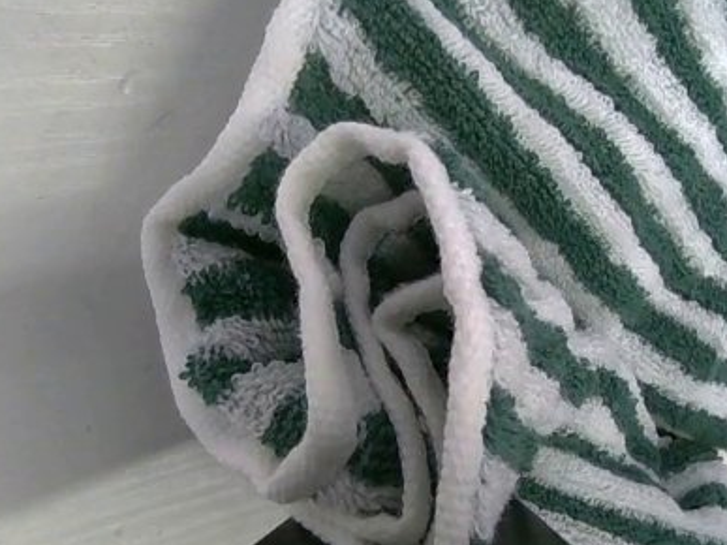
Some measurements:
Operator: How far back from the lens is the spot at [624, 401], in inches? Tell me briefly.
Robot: That's 6in.
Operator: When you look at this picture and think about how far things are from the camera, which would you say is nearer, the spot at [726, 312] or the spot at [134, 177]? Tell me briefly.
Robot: the spot at [134, 177]
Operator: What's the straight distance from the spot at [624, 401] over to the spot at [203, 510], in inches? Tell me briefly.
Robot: That's roughly 4in.
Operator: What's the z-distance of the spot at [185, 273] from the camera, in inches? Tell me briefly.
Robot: Approximately 5in.
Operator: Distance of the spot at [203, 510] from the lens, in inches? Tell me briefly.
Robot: Depth: 6in.
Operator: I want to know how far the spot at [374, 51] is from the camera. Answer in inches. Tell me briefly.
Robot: I'd estimate 5in.
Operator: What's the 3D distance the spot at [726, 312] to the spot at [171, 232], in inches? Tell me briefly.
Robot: ~5in
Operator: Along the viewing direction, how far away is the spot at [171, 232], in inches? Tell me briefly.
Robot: I'd say 5in.
